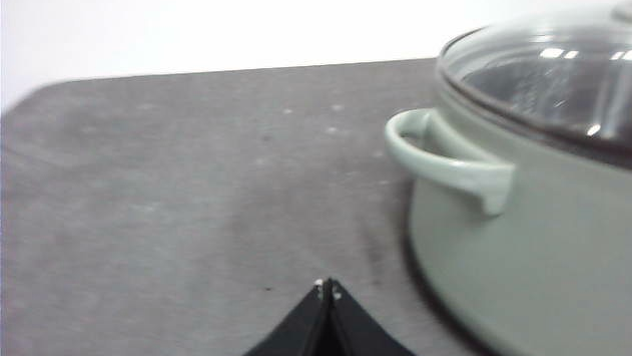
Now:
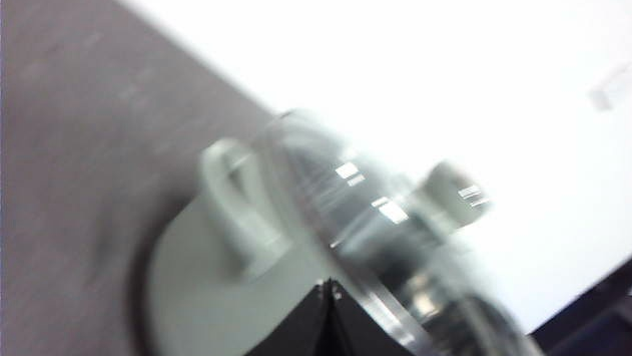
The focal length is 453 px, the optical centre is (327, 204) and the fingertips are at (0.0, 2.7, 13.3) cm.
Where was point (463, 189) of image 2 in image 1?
out of view
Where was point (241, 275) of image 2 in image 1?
[485, 217]
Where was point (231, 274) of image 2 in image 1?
[479, 220]
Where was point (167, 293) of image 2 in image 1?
[438, 265]
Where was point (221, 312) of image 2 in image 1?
[489, 259]
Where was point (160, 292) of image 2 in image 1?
[431, 266]
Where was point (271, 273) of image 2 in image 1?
[513, 201]
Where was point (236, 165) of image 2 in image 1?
[423, 127]
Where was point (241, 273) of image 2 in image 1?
[484, 215]
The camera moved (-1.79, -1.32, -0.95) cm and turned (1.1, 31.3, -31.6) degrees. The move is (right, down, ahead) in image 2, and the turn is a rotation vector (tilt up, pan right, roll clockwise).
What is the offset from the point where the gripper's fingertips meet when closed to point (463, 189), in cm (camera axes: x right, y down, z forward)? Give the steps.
Same point in image 1: out of view, so can't triangulate
Depth ≈ 27.8 cm
Right of the camera = (x − centre x) × depth / focal length = (463 − 327) × 27.8 / 453 = 8.3 cm
Down from the camera = (y − centre y) × depth / focal length = (189 − 204) × 27.8 / 453 = -0.9 cm
Offset = (right, down, depth) − fingertips = (8.3, -0.9, 27.8) − (0.0, 2.7, 13.3) = (8.3, -3.6, 14.5) cm
Between the fingers? no
